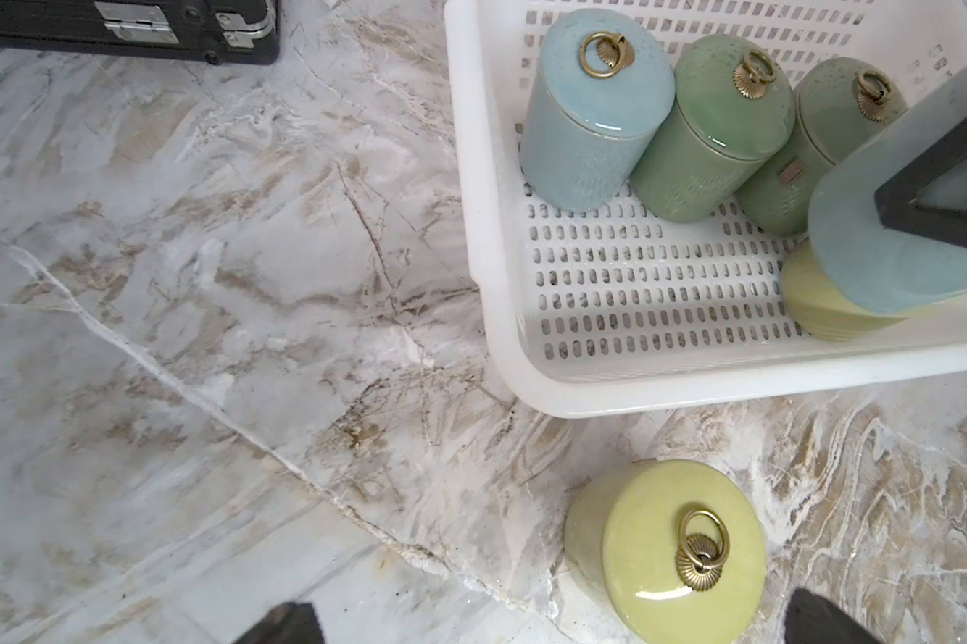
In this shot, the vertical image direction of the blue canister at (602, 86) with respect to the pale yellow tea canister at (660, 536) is up.
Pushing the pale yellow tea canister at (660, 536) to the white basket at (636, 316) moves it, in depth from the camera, farther
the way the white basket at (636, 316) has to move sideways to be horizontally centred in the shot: left.
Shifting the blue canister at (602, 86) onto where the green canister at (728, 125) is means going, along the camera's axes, 2.9 inches right, 0.5 inches down and 0.7 inches forward.
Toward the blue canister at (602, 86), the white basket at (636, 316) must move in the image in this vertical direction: up.
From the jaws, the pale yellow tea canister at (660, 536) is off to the right as seen in the photo.
